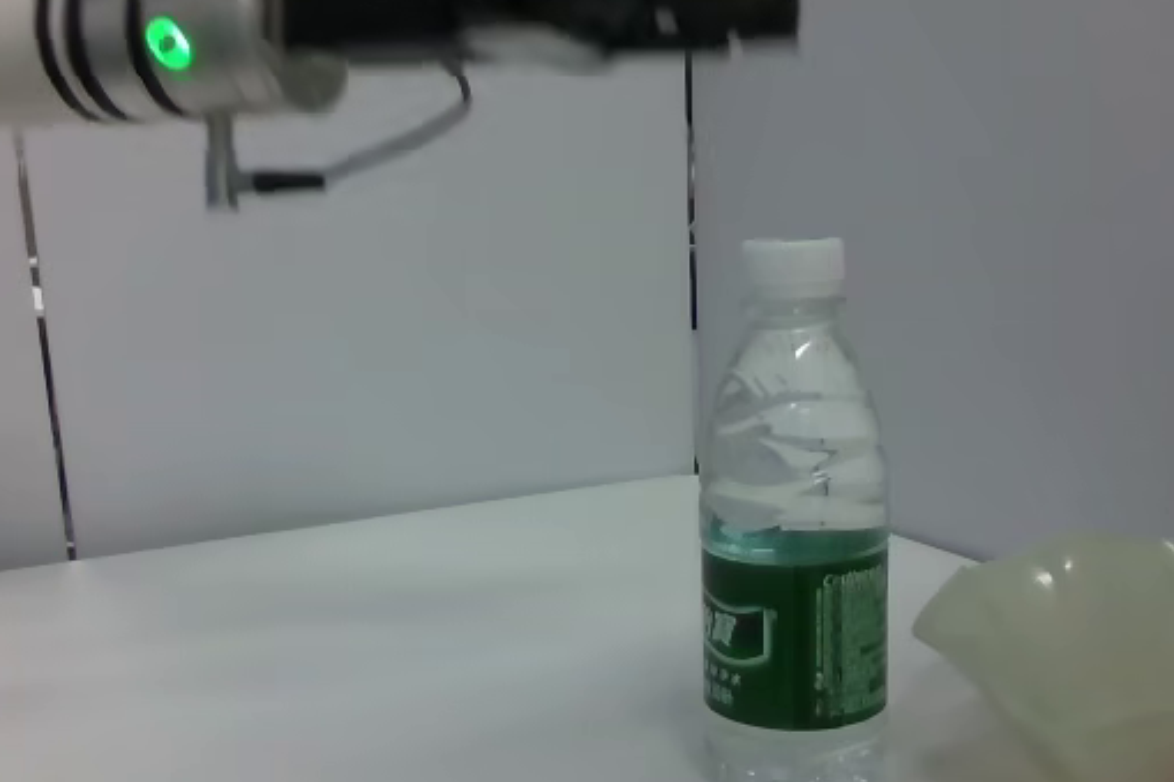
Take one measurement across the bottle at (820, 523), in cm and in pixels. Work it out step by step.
True size ≈ 5.6 cm
Opposite edges: (702, 523), (886, 523)
Size in pixels = 886 − 702 = 184 px
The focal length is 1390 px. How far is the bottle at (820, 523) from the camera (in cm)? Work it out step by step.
Depth = focal length × true size ÷ size in pixels = 1390 × 5.6 ÷ 184 = 42.3 cm
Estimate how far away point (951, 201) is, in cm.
69.7
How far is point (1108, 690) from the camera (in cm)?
49.8
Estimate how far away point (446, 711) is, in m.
0.540
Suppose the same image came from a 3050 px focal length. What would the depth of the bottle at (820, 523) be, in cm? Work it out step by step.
Depth = focal length × true size ÷ size in pixels = 3050 × 5.6 ÷ 184 = 92.8 cm
